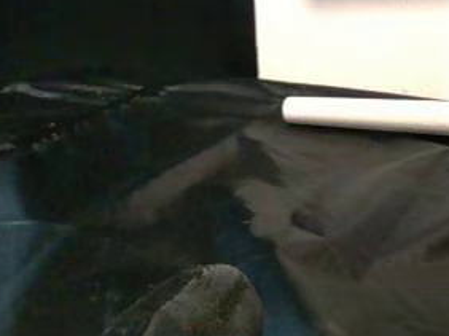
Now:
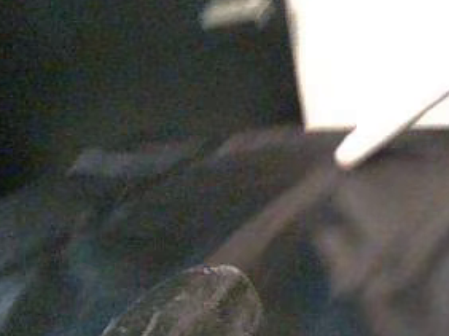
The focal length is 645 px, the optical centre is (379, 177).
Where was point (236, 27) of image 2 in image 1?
out of view
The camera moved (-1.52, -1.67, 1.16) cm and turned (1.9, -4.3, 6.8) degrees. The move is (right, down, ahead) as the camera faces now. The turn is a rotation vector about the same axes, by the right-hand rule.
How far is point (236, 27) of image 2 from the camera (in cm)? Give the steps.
Same point in image 1: out of view, so can't triangulate
Estimated depth ≈ 83.6 cm
